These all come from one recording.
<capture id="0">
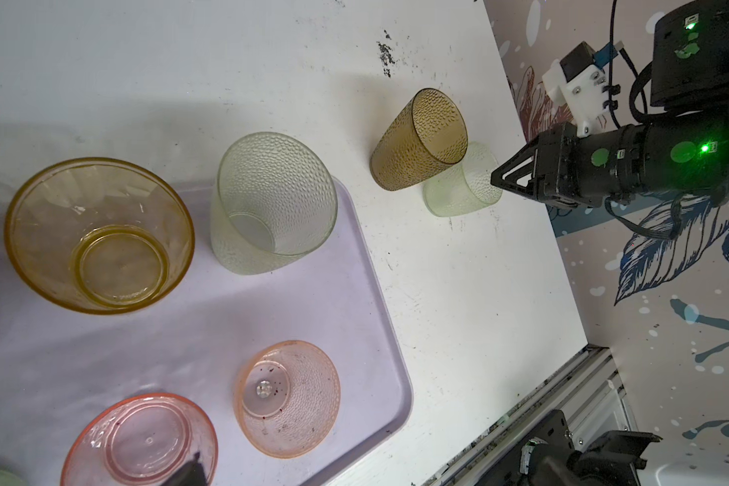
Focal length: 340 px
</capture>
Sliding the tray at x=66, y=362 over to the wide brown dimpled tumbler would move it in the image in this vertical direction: up.
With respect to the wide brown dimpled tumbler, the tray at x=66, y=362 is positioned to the left in the frame.
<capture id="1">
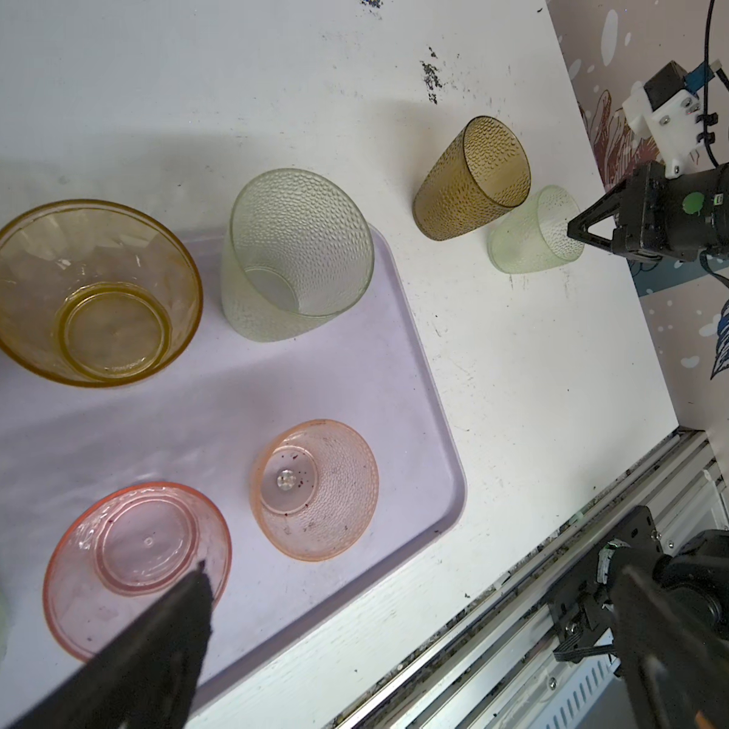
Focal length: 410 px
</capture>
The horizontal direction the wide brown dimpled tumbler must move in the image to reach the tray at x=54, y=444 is left.
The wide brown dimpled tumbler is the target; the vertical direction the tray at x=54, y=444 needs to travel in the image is up.
